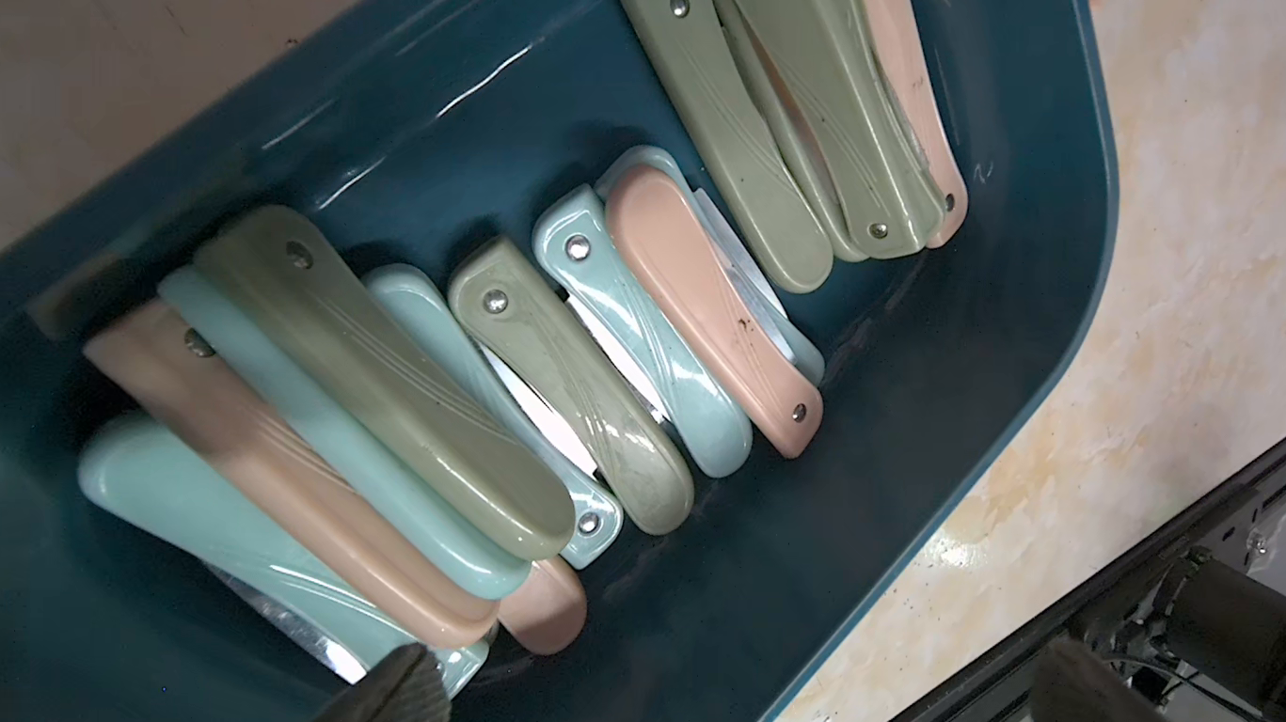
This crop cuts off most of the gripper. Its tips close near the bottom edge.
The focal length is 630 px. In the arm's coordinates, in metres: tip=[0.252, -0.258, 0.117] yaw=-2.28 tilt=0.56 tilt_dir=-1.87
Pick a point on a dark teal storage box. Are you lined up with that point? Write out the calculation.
Dark teal storage box: at (36, 649)
Where the gripper would land: (562, 459)
Gap right in the image ≈ -0.092 m
Gap up in the image ≈ 0.004 m
Image right, in the arm's axes = (cos(yaw), sin(yaw)) = (cos(-2.28), sin(-2.28)) = (-0.651, -0.759)
Image up, in the arm's axes = (-sin(yaw), cos(yaw)) = (0.759, -0.651)
Move = gap right × image right + gap up × image up = -0.092 × (-0.651, -0.759) + 0.004 × (0.759, -0.651) = (0.063, 0.067) m
New position = tip + move = (0.252, -0.258) + (0.063, 0.067) = (0.315, -0.191) m
Length of the move = √(0.063² + 0.067²) = 0.092 m
Lined up (within 0.02 m)? 0.092 ≥ 0.02, so no
